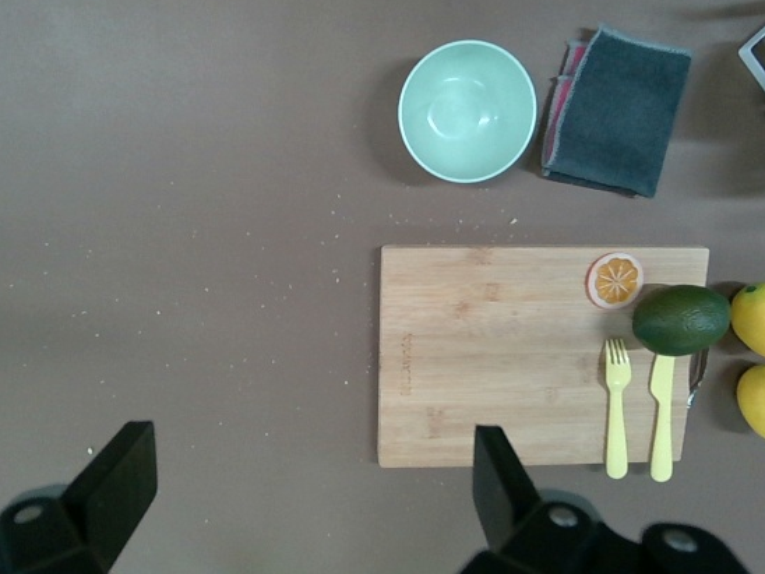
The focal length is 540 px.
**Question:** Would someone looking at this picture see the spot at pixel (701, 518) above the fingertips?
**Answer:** No.

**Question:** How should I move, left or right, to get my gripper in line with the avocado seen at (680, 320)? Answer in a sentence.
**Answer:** To center on the avocado seen at (680, 320), the arm must translate right.

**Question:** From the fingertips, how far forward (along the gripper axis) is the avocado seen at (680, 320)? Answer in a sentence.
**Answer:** For the fingertips to be even with the avocado seen at (680, 320), the arm must advance 318 millimetres.

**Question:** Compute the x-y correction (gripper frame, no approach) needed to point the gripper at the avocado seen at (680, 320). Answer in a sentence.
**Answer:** The sideways and vertical offset from the gripper's axis to the avocado seen at (680, 320) is 310 millimetres right and 50 millimetres down.

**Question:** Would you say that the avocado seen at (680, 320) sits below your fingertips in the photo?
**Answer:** No.

